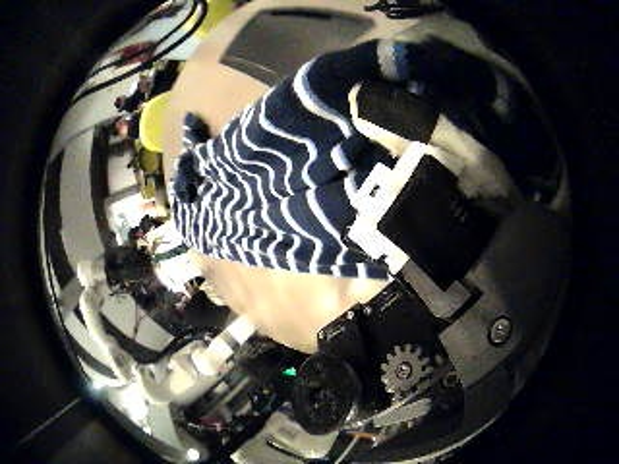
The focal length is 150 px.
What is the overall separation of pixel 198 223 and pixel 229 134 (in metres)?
0.227

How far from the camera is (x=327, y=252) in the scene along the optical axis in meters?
0.154

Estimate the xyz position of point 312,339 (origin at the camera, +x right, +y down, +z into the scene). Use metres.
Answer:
(0.017, 0.234, 0.261)

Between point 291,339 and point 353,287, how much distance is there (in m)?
0.279

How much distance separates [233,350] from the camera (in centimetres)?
42.7

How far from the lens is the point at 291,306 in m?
0.248

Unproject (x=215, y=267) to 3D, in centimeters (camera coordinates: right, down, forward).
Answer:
(-26.8, 11.9, 39.1)

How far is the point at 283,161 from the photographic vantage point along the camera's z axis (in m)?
0.138

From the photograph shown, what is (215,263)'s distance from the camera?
0.378m

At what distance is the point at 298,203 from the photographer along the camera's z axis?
147 mm

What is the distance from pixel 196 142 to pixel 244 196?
163 millimetres

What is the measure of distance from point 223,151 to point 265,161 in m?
0.079

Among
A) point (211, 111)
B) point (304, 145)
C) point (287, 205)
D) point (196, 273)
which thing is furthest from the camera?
point (196, 273)

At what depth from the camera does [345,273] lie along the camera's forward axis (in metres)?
0.147

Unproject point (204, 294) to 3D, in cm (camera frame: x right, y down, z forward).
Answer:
(-120.4, 79.8, 143.7)

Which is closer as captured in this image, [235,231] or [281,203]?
[281,203]

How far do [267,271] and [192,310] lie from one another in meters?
1.734

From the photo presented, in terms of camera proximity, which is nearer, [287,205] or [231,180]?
[287,205]

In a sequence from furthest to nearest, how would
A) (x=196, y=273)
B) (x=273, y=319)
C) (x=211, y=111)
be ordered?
(x=196, y=273) → (x=273, y=319) → (x=211, y=111)

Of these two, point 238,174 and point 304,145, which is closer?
point 304,145

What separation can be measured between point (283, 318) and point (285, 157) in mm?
304

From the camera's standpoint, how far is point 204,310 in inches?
50.74

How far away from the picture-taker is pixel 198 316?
120.2 cm
